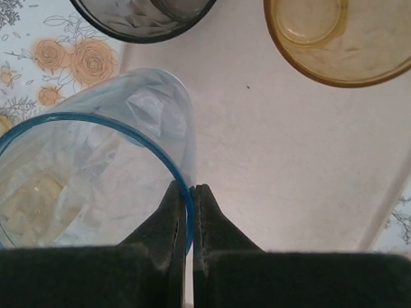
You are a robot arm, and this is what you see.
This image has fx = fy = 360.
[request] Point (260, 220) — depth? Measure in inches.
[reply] 13.8 in.
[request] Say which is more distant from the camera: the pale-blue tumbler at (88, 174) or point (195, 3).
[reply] Point (195, 3).
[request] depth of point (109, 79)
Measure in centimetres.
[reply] 32.3 cm.
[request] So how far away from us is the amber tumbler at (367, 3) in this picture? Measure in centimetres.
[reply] 27.5 cm.
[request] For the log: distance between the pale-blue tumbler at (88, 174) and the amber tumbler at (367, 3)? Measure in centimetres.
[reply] 24.4 cm.
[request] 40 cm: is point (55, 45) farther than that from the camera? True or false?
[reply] False.
